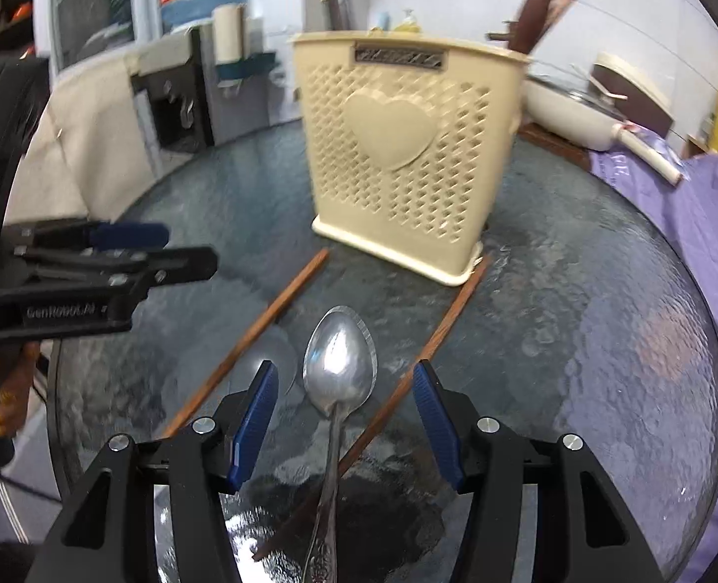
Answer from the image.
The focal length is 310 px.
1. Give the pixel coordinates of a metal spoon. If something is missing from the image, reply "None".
column 339, row 364
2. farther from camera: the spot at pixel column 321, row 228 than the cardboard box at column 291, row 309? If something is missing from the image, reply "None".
None
